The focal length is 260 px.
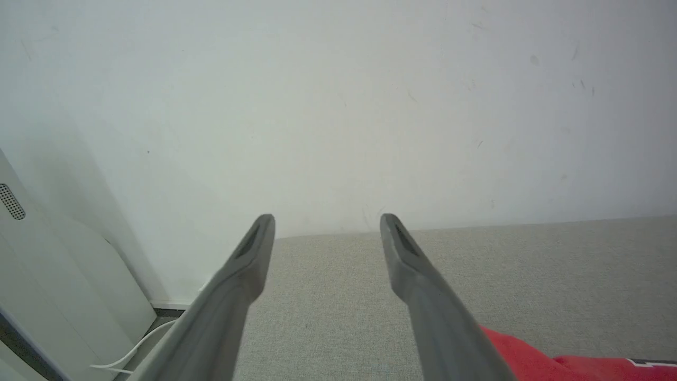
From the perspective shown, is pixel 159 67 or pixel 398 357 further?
pixel 159 67

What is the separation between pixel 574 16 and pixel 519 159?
24.0 cm

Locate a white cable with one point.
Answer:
(133, 351)

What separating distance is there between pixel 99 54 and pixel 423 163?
0.70 meters

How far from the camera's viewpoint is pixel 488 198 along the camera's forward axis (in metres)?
0.52

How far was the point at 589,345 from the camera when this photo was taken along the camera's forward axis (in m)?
0.21

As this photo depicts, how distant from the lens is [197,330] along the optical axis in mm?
58

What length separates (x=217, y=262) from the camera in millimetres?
703

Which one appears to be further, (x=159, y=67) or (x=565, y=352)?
(x=159, y=67)

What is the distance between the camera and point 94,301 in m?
0.64

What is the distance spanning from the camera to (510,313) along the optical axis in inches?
10.22

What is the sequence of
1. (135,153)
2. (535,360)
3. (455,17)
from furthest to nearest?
(135,153) > (455,17) > (535,360)

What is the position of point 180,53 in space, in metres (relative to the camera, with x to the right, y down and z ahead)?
(-0.300, -0.249, 0.490)

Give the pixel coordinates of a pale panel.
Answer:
(53, 275)

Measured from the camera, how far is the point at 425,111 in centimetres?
47.2

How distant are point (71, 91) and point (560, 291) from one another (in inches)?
37.20

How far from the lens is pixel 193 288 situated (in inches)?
29.99

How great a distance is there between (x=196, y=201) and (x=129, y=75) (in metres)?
0.30

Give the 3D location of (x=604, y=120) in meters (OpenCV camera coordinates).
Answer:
(0.471, -0.109, 0.430)
